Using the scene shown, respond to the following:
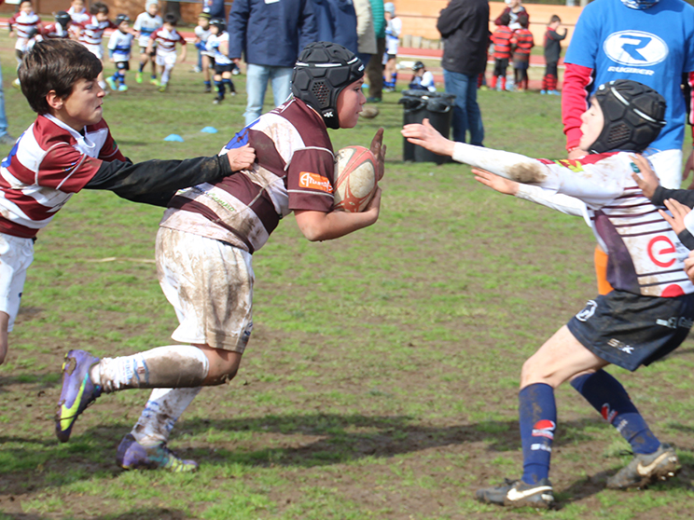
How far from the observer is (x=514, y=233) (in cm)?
923

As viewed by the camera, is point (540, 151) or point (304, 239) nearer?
point (304, 239)

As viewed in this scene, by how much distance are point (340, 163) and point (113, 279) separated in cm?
366

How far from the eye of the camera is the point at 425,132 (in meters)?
3.68

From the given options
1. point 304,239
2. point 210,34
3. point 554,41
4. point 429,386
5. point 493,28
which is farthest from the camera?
point 493,28

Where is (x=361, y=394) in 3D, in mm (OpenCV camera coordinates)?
(86, 791, 5185)

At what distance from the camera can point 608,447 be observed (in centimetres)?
457

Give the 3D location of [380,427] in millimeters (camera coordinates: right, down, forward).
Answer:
(180, 908, 4790)

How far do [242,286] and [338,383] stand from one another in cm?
154

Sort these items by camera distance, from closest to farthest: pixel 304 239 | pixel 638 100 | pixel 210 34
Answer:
1. pixel 638 100
2. pixel 304 239
3. pixel 210 34

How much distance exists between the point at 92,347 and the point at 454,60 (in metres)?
8.43

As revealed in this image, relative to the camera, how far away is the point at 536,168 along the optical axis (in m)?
3.51

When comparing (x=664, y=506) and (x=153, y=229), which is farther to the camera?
(x=153, y=229)

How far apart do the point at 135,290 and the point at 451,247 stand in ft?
10.3

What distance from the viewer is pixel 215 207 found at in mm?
3931

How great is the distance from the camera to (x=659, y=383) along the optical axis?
5.46 m

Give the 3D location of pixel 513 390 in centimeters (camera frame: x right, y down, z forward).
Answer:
(101, 79, 532)

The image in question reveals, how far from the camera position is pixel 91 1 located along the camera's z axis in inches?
1779

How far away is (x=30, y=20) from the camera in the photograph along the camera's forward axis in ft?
66.2

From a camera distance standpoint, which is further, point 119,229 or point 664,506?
point 119,229

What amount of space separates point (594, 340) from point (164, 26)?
715 inches

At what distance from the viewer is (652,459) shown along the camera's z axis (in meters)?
4.03

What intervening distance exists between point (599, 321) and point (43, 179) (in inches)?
100.0
